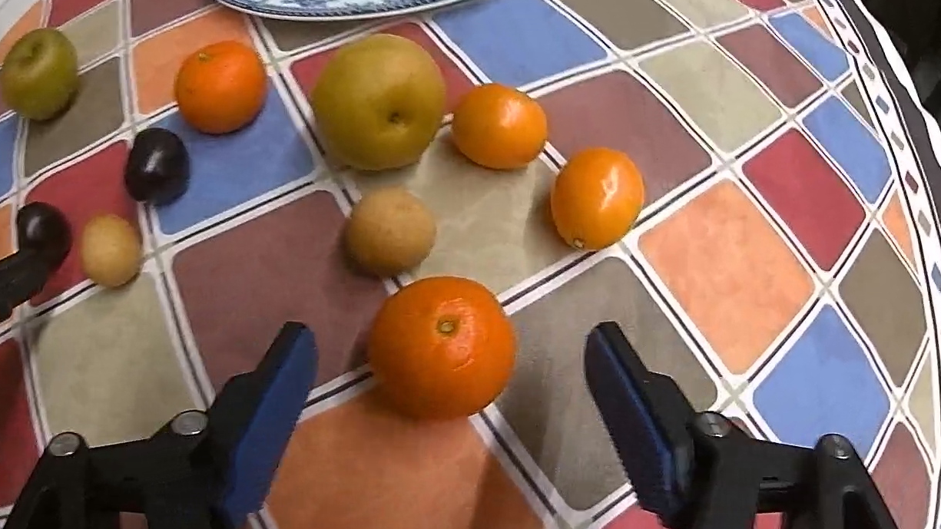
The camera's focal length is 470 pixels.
Query: How much is the width of the orange at 441,348 (inches)?
Result: 1.4
Query: Please report the distance between the lens and the orange at 441,348. I need it in inches.
Result: 4.4
